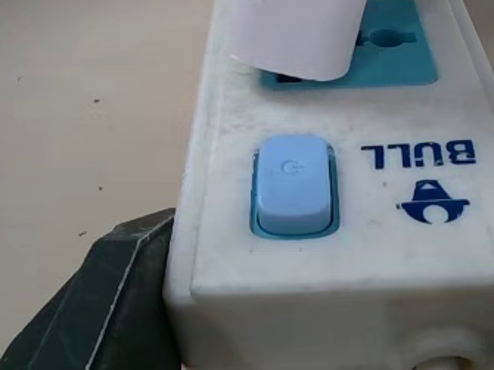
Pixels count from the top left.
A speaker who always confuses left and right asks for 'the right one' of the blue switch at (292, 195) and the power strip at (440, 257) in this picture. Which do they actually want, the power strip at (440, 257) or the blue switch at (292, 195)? The blue switch.
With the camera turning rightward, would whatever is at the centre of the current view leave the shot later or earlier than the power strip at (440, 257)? Earlier.
